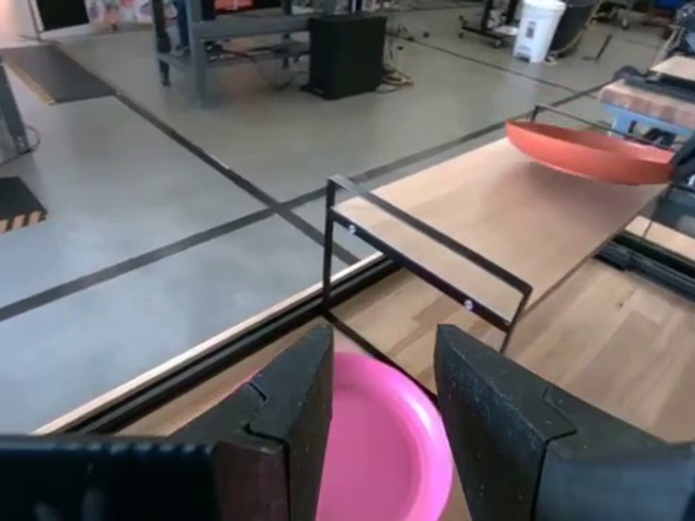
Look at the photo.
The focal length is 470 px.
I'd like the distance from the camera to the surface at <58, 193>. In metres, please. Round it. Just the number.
2.32
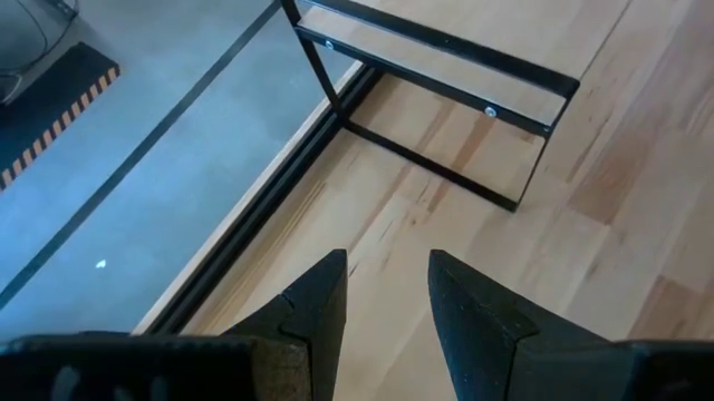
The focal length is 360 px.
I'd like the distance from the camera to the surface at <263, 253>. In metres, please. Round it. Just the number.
0.37
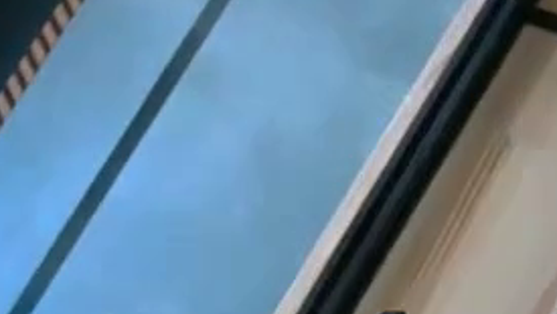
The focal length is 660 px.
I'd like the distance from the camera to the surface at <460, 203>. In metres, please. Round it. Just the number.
0.35
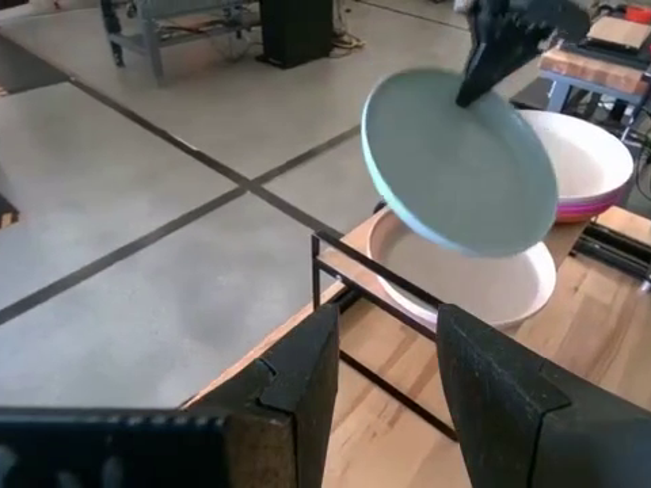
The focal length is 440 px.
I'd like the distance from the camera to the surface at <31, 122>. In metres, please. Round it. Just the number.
2.85
